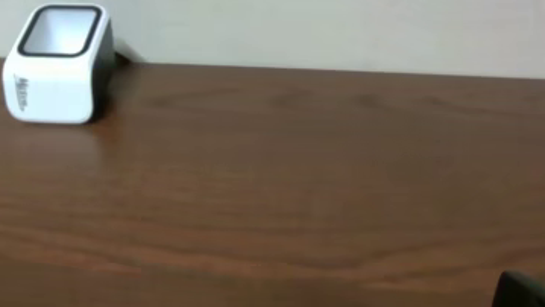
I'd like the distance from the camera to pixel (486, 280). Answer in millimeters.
Around 318 mm.
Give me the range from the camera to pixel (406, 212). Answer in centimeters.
It's 37.3 cm away.
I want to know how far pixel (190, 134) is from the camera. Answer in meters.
Maybe 0.455 m.
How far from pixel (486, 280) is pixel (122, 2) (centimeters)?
Roughly 45.6 cm.
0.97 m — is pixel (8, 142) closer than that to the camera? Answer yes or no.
yes
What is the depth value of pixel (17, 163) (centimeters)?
Somewhere near 40.5 cm.
